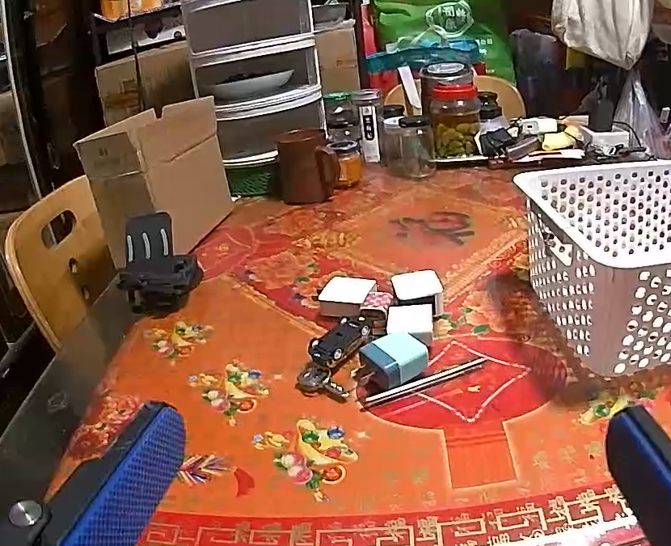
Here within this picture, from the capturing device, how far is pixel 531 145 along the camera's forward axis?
34.43 inches

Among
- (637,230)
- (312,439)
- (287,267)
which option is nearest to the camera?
(312,439)

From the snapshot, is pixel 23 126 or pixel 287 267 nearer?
pixel 287 267

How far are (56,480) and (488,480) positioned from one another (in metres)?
0.36

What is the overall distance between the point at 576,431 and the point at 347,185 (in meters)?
0.64

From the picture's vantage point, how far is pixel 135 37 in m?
1.34

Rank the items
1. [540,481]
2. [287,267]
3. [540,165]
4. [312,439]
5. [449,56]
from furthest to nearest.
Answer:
1. [449,56]
2. [540,165]
3. [287,267]
4. [312,439]
5. [540,481]

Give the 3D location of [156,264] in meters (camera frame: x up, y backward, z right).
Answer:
(0.011, -0.601, -0.226)

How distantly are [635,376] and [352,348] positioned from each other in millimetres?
263

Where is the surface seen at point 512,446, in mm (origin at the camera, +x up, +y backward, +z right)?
(-133, -347, 131)

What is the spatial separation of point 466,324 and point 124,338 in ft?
1.30

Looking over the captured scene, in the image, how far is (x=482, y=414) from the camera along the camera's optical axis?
38.2 cm

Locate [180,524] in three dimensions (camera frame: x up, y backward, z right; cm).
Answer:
(-18.5, -32.6, -11.9)

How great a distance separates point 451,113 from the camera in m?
0.91

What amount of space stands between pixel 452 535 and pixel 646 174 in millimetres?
447

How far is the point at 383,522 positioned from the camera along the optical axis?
0.31m

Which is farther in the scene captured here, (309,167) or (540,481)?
(309,167)

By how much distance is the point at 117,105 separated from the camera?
4.345ft

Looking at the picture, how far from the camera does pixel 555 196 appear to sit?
49.8cm

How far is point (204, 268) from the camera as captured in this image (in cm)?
69.7

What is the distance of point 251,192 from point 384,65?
2.239ft

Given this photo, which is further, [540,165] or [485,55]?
[485,55]

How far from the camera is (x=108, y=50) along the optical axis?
1.35 meters
